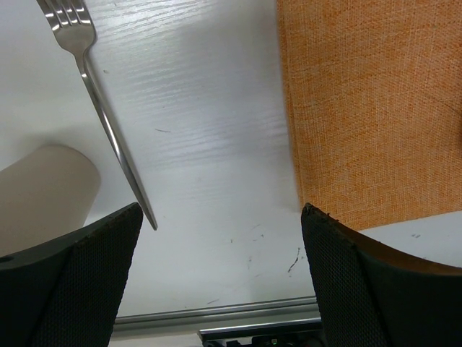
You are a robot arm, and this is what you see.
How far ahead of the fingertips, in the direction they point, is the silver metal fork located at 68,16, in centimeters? About 10.8 cm.
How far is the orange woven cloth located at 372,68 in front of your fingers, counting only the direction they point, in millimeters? About 89 mm.
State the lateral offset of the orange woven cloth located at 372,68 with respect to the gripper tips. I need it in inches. 3.8 in to the right.
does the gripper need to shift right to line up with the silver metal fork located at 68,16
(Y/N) N.
